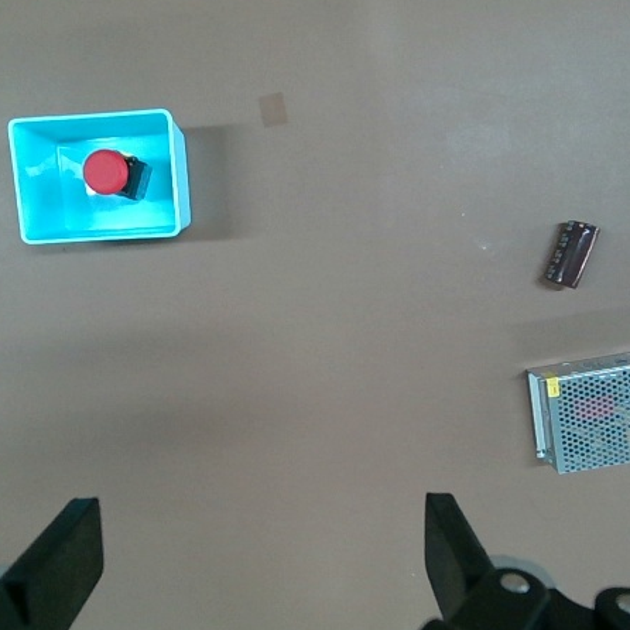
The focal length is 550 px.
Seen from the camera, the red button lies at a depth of 467mm.
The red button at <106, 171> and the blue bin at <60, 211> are 107mm apart.
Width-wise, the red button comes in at 38mm.
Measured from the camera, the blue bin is 543mm away.
